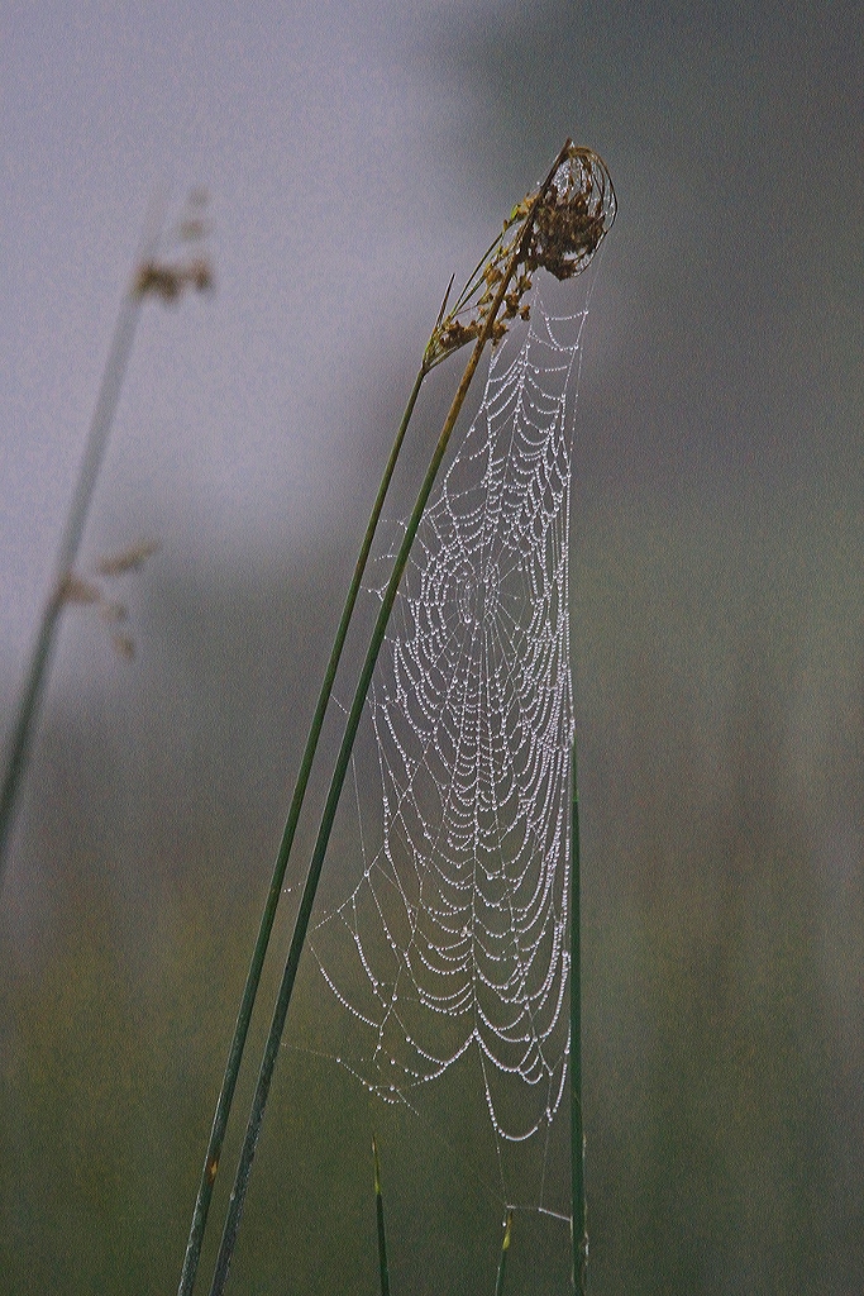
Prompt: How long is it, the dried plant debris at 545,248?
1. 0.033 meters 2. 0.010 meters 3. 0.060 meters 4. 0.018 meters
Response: 3

